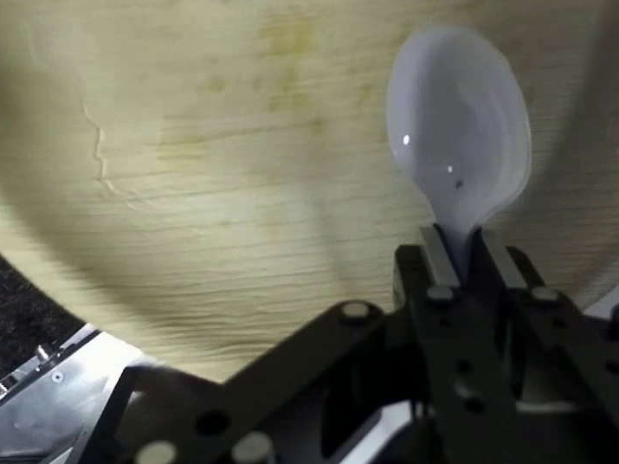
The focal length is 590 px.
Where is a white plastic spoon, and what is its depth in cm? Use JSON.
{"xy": [460, 127], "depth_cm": 16.6}
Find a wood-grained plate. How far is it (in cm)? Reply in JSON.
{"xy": [142, 101], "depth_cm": 17.8}
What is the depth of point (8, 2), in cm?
15.7
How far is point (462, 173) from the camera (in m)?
0.17
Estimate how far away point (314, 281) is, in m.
0.20
